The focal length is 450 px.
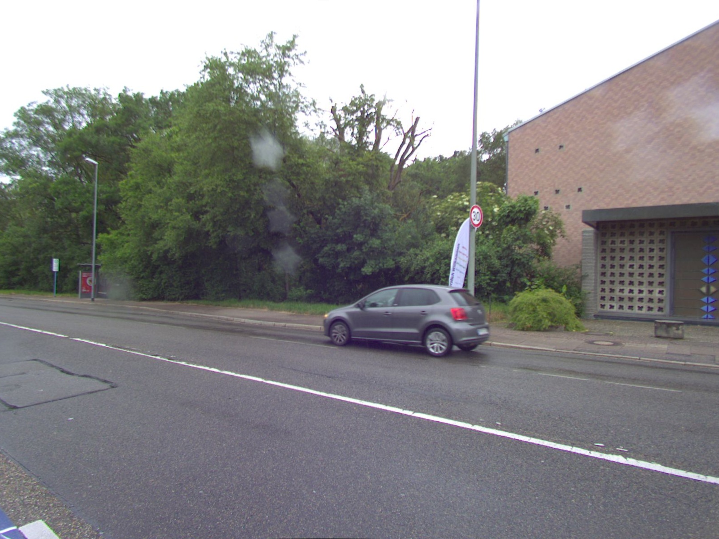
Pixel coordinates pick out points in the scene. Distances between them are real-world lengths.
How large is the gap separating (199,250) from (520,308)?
23.0 m

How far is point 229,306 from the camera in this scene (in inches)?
958

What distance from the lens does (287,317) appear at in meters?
18.6

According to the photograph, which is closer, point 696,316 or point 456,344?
point 456,344

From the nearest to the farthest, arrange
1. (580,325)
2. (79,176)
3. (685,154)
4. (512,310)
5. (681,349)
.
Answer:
(512,310)
(681,349)
(580,325)
(685,154)
(79,176)

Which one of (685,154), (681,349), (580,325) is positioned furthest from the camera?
(685,154)

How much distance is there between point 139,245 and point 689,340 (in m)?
29.5

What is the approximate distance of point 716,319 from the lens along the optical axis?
53.2ft

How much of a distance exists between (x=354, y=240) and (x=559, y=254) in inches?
406

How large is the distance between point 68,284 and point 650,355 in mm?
48040

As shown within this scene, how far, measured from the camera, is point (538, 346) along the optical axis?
36.1ft

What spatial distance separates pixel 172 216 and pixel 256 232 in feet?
19.8

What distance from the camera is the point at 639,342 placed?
11.3 meters

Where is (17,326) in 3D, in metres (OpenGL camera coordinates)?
(-10.63, -1.71, -13.19)

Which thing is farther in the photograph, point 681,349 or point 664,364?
point 681,349

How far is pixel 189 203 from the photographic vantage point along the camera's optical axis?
25210 millimetres

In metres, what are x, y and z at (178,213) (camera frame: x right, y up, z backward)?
(-10.84, 3.24, -26.01)

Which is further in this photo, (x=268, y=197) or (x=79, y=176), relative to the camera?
(x=79, y=176)

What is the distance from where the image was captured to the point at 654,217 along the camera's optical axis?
16.2 meters

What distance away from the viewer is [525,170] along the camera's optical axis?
2332cm

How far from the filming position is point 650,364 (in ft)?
29.0

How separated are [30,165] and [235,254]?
108 feet

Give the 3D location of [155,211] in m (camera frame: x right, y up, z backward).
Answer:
(-13.16, 3.62, -27.94)
